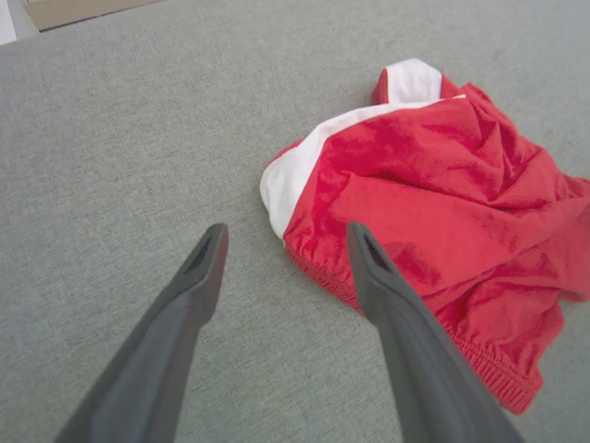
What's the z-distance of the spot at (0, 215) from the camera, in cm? 15.9
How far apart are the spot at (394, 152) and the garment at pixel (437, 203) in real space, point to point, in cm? 4.2
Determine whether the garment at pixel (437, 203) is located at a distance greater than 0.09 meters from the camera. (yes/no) yes
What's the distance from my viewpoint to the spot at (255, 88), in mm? 223
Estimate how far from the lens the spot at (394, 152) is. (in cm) 19.3
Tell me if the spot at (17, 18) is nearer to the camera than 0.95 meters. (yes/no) yes
